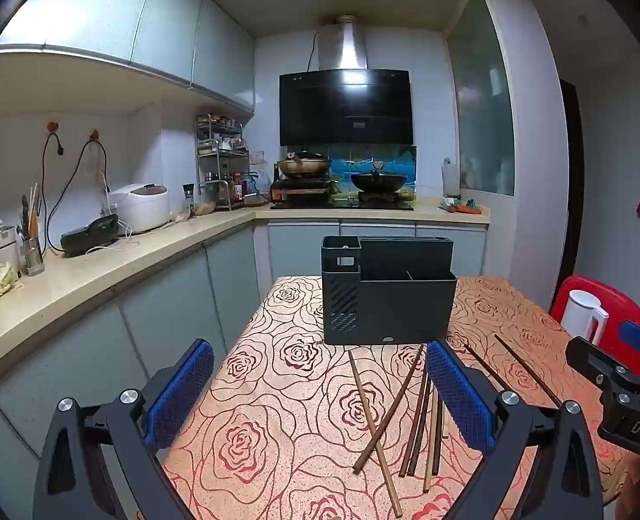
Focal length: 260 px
The spot at <190, 187> is at a depth of 119 centimetres.
The spot at <463, 122> sits deeper in the scene than the spot at <362, 288>, by 94 centimetres.
In this image, the depth of the spot at <254, 99> is roughly 161 centimetres.
